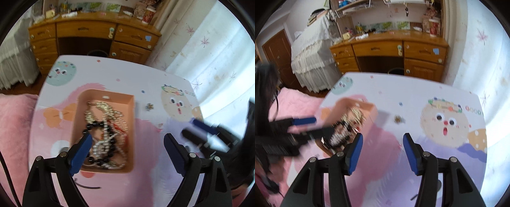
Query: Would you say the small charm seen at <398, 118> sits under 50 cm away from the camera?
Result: Yes
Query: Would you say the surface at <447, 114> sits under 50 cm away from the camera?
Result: Yes
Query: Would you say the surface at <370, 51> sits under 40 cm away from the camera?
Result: No
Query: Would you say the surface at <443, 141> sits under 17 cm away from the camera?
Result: No
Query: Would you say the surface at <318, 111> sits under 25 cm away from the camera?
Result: No
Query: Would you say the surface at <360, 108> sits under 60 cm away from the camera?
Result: Yes
